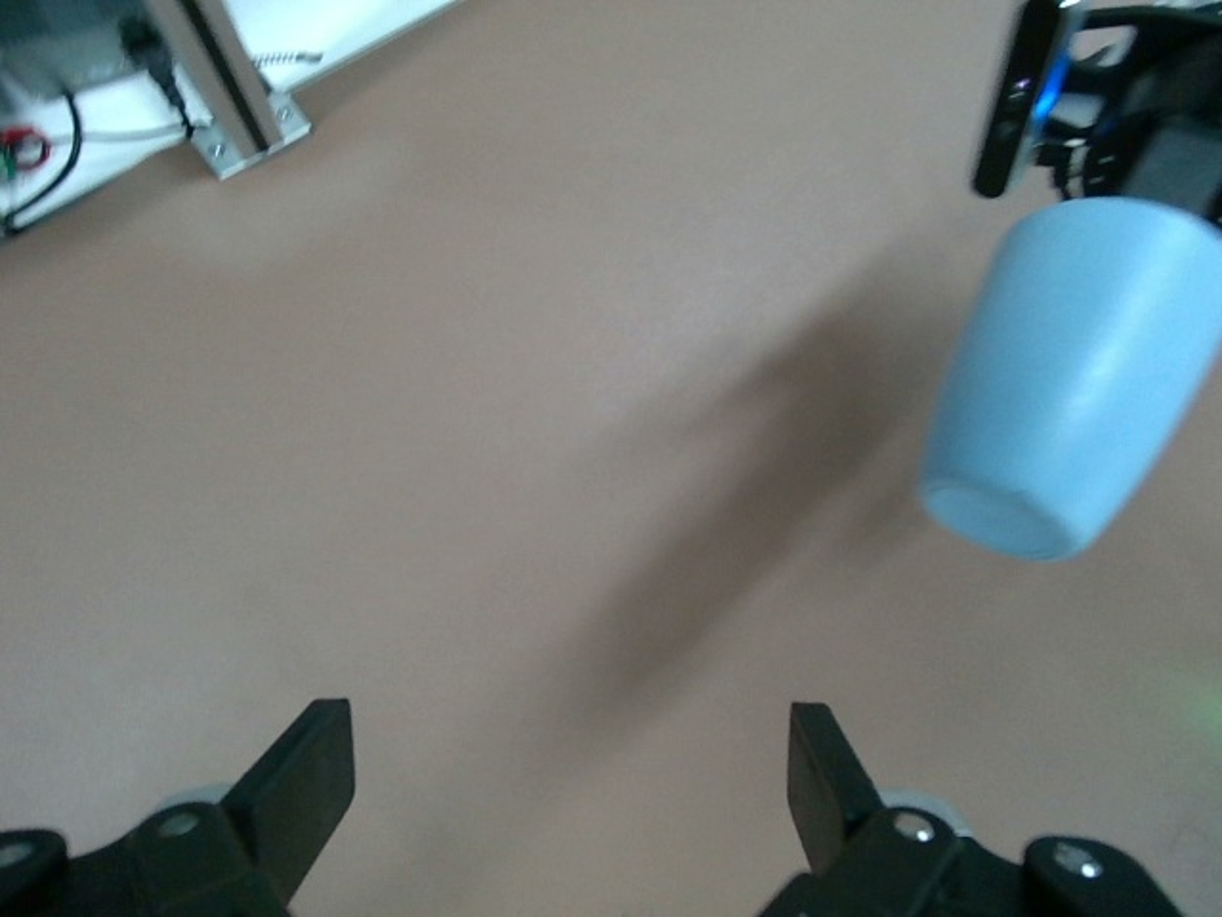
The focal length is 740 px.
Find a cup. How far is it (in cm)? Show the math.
Position in the image: (1077, 373)
Endpoints: (1001, 551), (1150, 203)
Apparent size = √((1150 − 1001)² + (551 − 203)²) = 379 px
True size ≈ 10.9 cm
Distance = focal length × true size / apparent size = 740 × 10.9 / 379 = 21.3 cm
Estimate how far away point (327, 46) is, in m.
0.599
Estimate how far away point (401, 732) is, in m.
0.544
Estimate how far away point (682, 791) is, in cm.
57.7
